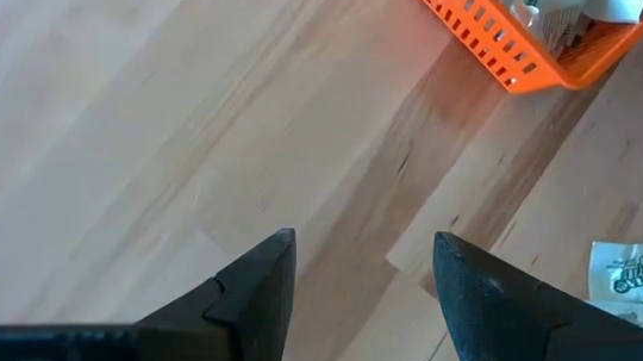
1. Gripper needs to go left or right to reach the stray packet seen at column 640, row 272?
right
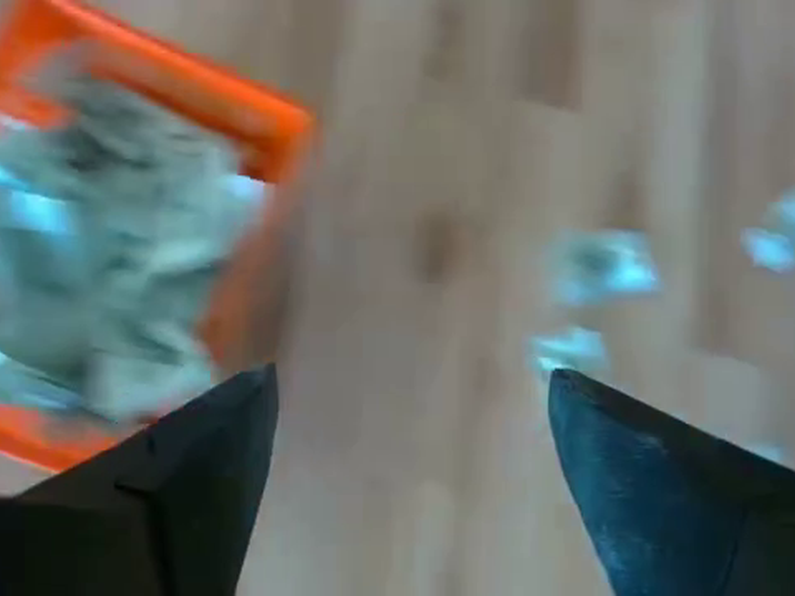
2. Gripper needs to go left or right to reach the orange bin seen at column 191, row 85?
left
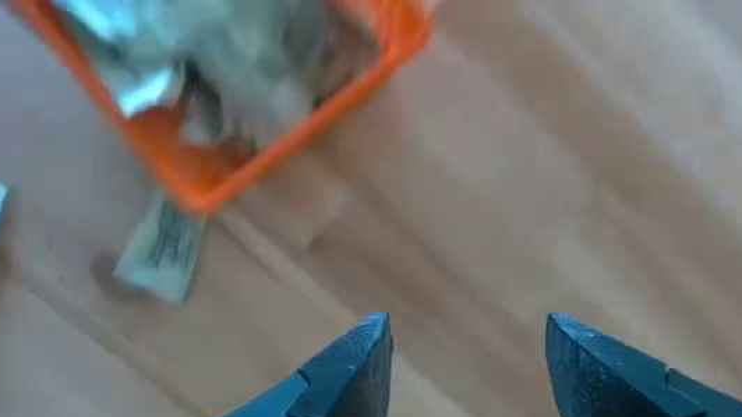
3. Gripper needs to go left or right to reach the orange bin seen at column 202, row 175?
left
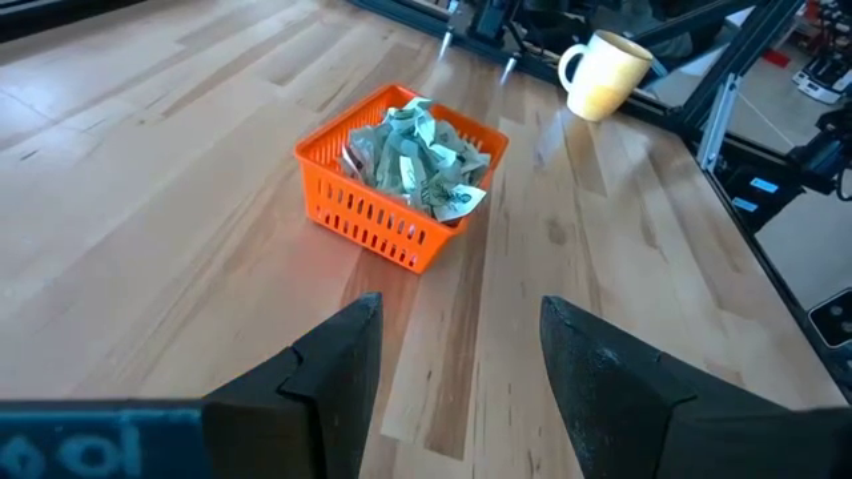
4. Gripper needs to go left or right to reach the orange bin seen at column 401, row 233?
left
